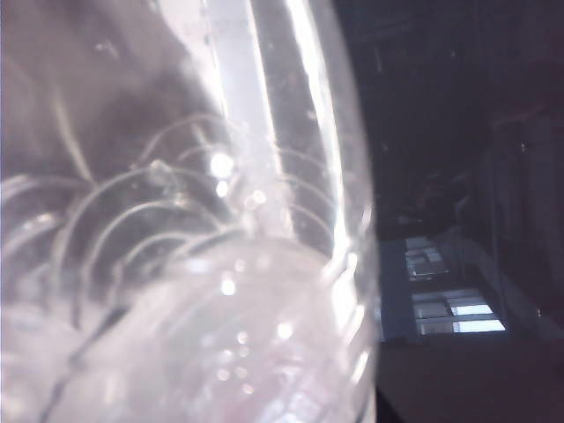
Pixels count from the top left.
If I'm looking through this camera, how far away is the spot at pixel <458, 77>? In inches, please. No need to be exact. Around 18 inches
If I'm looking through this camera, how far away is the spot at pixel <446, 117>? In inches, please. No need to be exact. Around 18 inches
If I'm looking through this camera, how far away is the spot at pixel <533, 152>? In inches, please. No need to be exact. Around 18 inches
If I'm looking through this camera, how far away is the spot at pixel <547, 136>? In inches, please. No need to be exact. Around 17 inches
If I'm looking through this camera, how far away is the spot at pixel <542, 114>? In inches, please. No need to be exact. Around 17 inches
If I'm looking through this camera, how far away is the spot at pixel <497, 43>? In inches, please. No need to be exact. Around 17 inches
